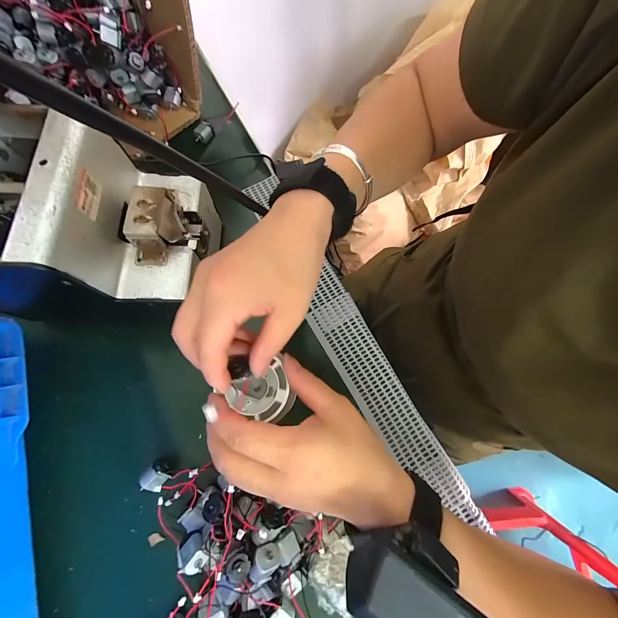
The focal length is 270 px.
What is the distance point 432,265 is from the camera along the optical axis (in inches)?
14.70

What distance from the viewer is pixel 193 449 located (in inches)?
10.16

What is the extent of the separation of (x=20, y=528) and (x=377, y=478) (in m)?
0.280

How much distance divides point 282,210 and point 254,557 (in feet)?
0.805

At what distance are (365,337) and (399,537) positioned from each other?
174 mm

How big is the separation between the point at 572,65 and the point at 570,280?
4.57 inches

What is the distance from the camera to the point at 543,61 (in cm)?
15.8

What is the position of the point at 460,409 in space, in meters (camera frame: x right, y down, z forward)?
(0.190, 0.126, 0.343)

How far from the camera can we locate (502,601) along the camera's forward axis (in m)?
0.159

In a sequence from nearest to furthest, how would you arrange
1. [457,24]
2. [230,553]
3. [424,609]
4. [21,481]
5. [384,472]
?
1. [424,609]
2. [384,472]
3. [230,553]
4. [21,481]
5. [457,24]

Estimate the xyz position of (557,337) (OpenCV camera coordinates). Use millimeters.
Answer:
(154, 17, 169)

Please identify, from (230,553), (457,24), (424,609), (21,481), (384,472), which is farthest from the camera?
(457,24)

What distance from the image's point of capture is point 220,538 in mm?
207

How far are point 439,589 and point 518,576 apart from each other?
0.277 ft

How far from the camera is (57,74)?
31.3cm

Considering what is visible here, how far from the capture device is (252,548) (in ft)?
0.665

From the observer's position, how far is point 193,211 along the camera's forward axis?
0.799 ft

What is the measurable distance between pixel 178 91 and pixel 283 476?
0.446 metres

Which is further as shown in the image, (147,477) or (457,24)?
(457,24)

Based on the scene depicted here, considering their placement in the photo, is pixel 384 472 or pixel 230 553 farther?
pixel 230 553

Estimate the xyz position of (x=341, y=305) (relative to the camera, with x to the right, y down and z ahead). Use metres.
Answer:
(0.035, -0.004, 0.302)

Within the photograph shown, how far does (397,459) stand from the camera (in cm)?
26.4
